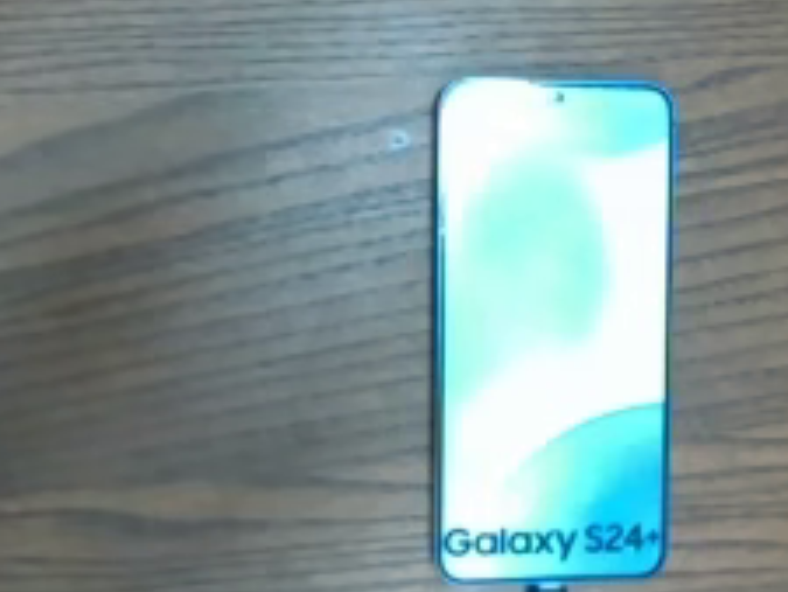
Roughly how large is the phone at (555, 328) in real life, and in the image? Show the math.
Real span: about 15.7 cm
Endpoints: (555, 82), (555, 579)
Span in the image = 579 - 82 = 497 px
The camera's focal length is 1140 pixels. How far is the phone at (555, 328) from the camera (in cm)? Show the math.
Distance from the camera = focal length * real span / span in the image = 1140 * 15.7 / 497 = 36.0 cm
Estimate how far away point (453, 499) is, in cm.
35.8
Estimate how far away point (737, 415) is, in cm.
37.7
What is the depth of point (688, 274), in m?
0.372
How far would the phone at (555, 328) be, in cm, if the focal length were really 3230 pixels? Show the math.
Distance from the camera = focal length * real span / span in the image = 3230 * 15.7 / 497 = 102.0 cm
